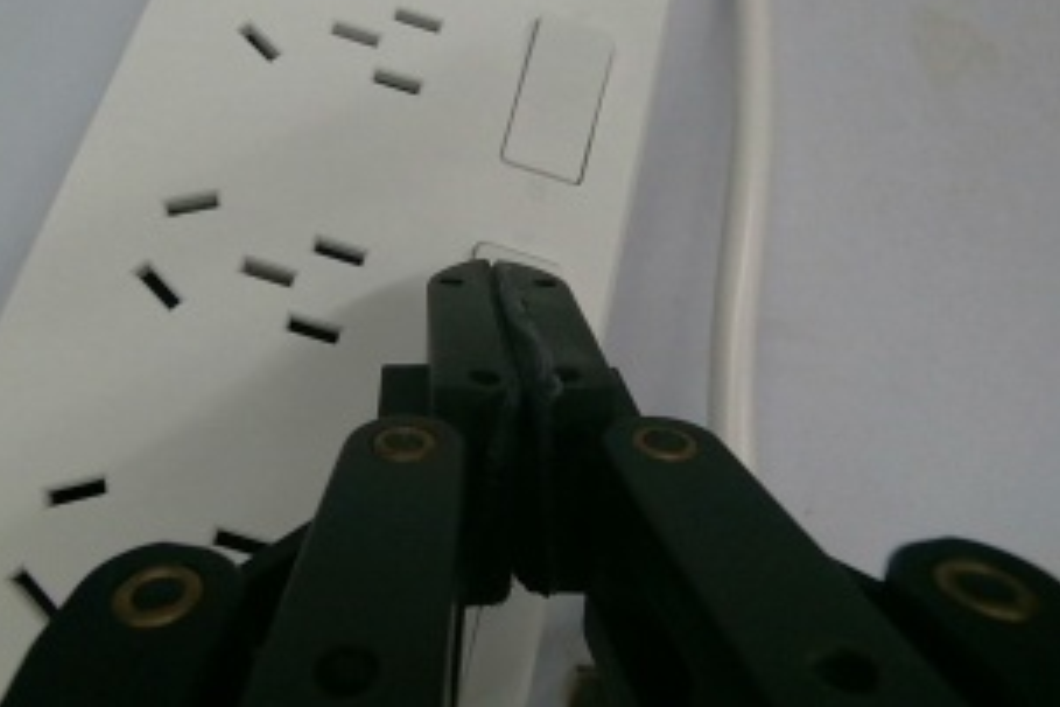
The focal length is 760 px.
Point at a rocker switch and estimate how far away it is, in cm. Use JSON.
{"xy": [554, 99], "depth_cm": 12.8}
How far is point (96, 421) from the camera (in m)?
0.105
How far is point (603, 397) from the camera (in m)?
0.078
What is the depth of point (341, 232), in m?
0.117
